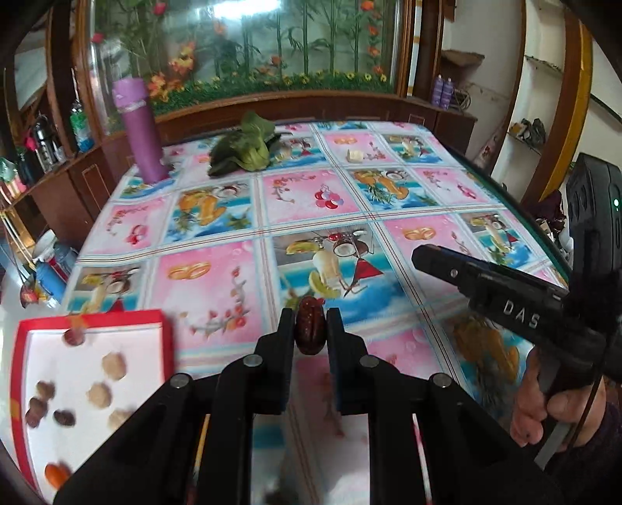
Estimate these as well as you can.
farther target (the dark red date at (309, 330), the purple bottle at (139, 132))	the purple bottle
the surface at (271, 432) depth from viewpoint	14.4 cm
the surface at (456, 166) depth	45.7 cm
the surface at (188, 314) camera distance	21.2 cm
the surface at (130, 187) or the surface at (163, 114) farther away	the surface at (163, 114)
camera depth of the surface at (410, 307)	22.0 cm
sensor-to-surface at (164, 303) distance	21.7 cm
